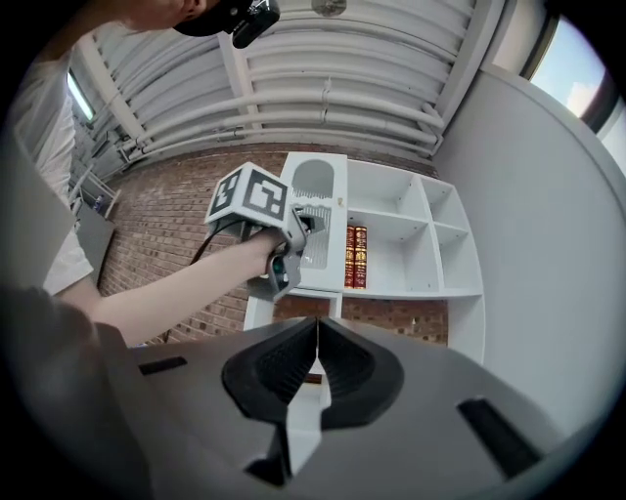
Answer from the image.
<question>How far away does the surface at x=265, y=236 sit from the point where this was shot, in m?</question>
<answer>0.184 meters.</answer>
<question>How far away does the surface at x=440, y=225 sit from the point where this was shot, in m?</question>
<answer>0.566 meters.</answer>
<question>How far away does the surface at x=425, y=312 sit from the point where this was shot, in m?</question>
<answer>0.701 meters.</answer>
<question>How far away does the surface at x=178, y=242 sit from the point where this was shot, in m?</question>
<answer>0.840 meters.</answer>
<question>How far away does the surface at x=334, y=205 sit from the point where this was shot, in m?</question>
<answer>0.548 meters.</answer>
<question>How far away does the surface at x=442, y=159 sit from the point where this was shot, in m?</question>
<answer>1.045 meters.</answer>
